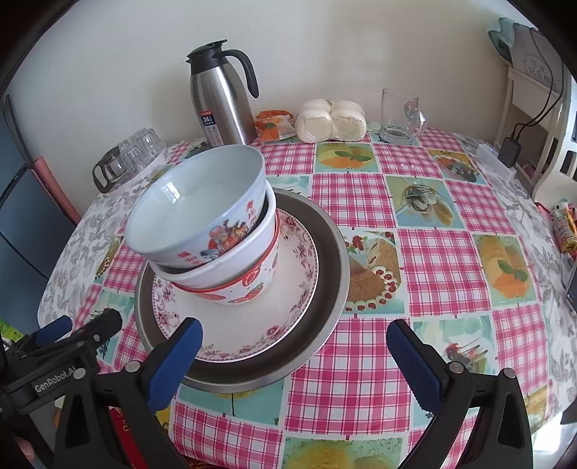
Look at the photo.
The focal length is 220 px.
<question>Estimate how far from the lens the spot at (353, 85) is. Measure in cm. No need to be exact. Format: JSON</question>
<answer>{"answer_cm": 44}</answer>
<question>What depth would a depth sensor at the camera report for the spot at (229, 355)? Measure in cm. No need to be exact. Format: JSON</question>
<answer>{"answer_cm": 17}</answer>
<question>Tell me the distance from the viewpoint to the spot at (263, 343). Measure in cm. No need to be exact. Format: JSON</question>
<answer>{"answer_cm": 17}</answer>
